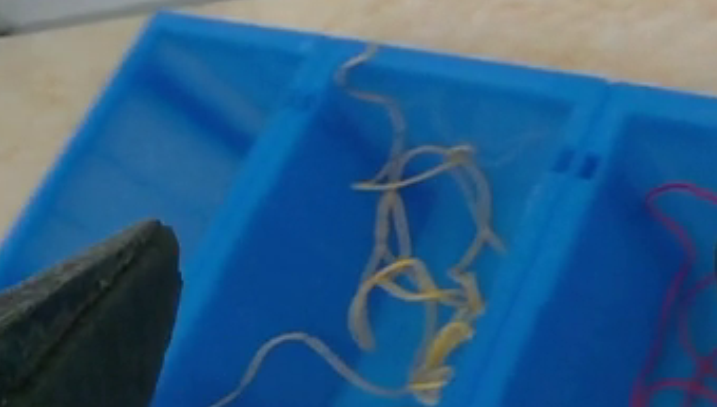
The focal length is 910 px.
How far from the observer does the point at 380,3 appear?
0.61m

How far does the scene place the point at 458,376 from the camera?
31.7 centimetres

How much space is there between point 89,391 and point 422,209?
0.37 metres

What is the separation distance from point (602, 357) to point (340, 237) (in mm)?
153

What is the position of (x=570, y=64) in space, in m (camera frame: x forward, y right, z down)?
(0.497, 0.119, -0.078)

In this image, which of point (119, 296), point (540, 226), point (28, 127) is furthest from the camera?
point (28, 127)

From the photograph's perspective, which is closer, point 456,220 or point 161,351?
point 161,351

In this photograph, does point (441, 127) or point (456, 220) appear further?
point (456, 220)

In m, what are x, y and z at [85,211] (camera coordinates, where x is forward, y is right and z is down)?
(0.530, -0.148, 0.003)

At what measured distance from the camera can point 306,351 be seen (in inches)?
17.94

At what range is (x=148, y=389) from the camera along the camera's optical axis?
0.14 metres

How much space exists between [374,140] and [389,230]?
0.167 feet

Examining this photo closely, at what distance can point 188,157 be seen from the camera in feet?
1.86

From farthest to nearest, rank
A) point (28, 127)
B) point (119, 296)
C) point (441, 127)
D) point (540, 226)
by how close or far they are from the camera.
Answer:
1. point (28, 127)
2. point (441, 127)
3. point (540, 226)
4. point (119, 296)

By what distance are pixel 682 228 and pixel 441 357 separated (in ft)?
0.46

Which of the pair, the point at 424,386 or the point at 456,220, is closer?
the point at 424,386

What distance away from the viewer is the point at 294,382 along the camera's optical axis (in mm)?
454

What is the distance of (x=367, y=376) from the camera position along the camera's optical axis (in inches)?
18.63

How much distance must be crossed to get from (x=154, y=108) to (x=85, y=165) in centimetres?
5.1

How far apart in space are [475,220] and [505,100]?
0.364 ft

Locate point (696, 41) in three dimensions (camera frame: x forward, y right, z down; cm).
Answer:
(45.6, 17.8, -8.5)

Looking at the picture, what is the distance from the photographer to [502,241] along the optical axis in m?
0.46

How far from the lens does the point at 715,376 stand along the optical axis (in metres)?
0.37
